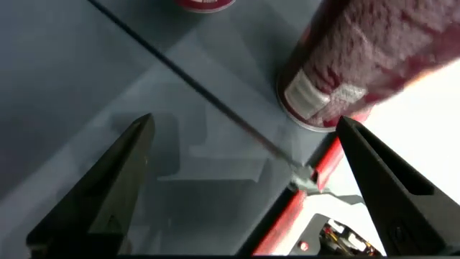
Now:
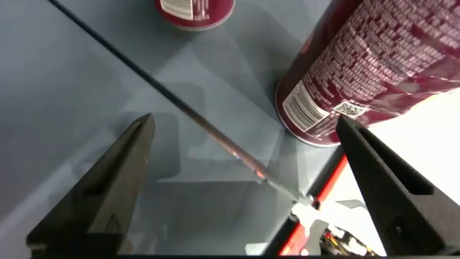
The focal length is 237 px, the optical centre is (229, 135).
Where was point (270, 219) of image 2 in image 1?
[271, 191]
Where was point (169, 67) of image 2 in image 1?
[178, 51]
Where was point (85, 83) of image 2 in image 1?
[101, 64]
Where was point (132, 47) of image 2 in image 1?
[144, 32]
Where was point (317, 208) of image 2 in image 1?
[314, 182]
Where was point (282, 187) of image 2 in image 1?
[282, 162]
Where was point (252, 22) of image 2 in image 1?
[257, 11]
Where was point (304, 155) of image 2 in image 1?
[303, 134]
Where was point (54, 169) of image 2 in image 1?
[74, 141]
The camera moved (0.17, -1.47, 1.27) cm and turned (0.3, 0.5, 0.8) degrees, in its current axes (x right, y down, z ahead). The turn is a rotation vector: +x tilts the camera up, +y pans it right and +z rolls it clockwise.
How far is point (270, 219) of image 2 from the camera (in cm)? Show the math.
In image 1: (271, 191)
Lens distortion: small
Without the rotation = (271, 191) rotated by (-0.3, -0.5, -0.8) degrees = (270, 192)
Parallax in y = 192 - 219 = -27 px
Pixels from centre = 192 - 135 = 57 px
Depth = (focal length * move down - pixels from centre * move ahead) / parallax = (237 * (-1.47) - 57 * 1.27) / (-27) = (-348.39 - 72.39) / (-27) = -420.78 / (-27) = 15.6 cm
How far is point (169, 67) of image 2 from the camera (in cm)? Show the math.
In image 1: (178, 51)
Lens distortion: small
Without the rotation = (178, 51) rotated by (-0.3, -0.5, -0.8) degrees = (175, 53)
Parallax in y = 53 - 67 = -14 px
Pixels from centre = 53 - 135 = -82 px
Depth = (focal length * move down - pixels from centre * move ahead) / parallax = (237 * (-1.47) - (-82) * 1.27) / (-14) = (-348.39 - (-104.14)) / (-14) = -244.25 / (-14) = 17.4 cm
